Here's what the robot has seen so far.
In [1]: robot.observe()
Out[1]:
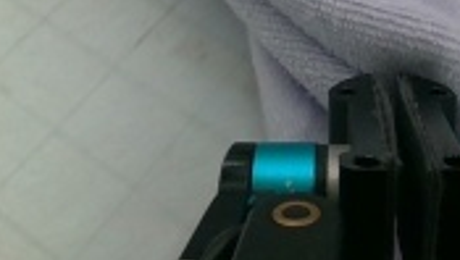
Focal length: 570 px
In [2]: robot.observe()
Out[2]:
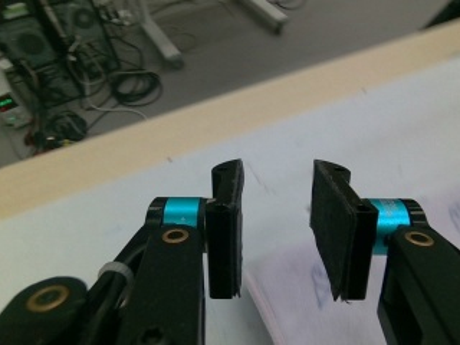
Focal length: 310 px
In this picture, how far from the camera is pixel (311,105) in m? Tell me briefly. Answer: Around 0.296 m.
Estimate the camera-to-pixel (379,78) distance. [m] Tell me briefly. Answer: About 0.315 m.
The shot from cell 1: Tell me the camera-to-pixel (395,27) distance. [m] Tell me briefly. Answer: Approximately 0.101 m.
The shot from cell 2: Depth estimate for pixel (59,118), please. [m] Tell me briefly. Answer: Looks like 1.261 m.
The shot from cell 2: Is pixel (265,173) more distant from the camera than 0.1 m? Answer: yep
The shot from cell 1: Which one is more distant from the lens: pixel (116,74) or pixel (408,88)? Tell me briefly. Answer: It's pixel (116,74).
